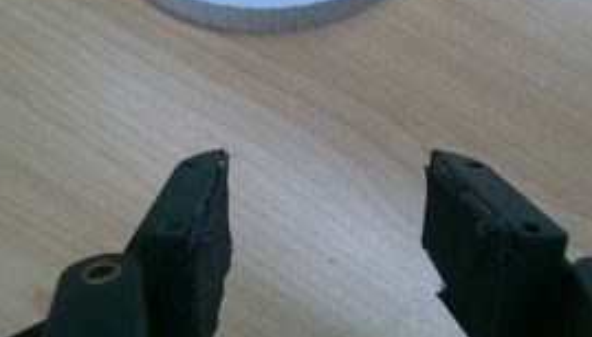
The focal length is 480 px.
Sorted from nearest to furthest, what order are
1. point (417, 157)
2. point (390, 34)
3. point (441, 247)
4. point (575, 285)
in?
point (575, 285)
point (441, 247)
point (417, 157)
point (390, 34)

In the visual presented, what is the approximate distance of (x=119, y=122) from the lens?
0.20 meters

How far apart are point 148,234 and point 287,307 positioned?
10.8 centimetres

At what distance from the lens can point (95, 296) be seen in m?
0.06

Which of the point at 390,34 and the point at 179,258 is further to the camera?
the point at 390,34

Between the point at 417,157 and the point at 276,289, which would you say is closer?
the point at 276,289

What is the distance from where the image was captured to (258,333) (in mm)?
166

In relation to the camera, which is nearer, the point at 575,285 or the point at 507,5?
the point at 575,285

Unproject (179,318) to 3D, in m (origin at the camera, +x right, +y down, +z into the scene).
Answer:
(-0.018, 0.023, 0.073)

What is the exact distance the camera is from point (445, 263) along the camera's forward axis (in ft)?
0.30

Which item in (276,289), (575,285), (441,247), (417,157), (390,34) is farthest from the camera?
(390,34)

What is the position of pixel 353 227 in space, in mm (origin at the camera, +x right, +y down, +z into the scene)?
(22, 22, 182)

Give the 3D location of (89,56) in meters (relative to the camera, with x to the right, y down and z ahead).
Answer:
(-0.095, -0.052, 0.216)

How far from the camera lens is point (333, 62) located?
214 mm

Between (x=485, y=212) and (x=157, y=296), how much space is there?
0.05 m

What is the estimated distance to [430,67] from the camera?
0.21 metres

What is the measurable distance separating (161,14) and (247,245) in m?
0.12

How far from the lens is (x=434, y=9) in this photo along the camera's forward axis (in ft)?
0.74

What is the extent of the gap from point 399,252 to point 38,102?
0.17 metres

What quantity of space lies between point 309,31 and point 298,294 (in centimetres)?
11.9

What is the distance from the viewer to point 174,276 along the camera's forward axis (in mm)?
72

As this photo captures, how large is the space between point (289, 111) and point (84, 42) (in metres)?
0.10

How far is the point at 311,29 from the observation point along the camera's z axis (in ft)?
0.73
